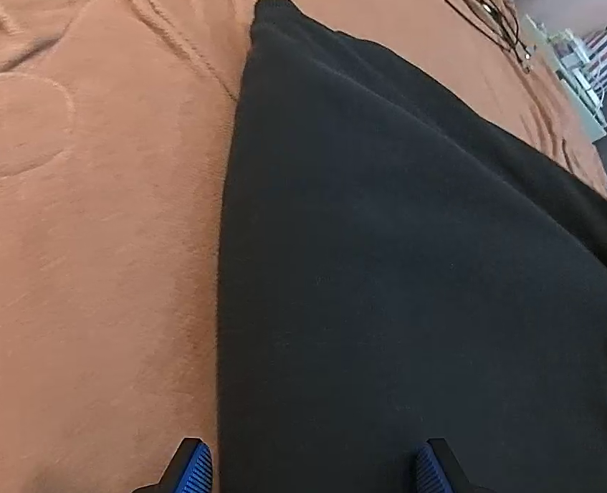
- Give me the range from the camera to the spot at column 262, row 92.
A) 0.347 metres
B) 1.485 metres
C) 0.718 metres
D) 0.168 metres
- D
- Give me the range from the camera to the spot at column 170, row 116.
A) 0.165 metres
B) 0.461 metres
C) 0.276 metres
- A
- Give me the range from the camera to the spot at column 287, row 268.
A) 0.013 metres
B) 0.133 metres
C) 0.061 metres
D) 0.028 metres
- B
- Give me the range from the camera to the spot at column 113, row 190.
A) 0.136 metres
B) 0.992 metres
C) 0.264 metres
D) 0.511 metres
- A
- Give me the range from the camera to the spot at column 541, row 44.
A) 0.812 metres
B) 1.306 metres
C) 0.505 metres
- B
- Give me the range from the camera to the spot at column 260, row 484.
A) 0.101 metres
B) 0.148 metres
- A
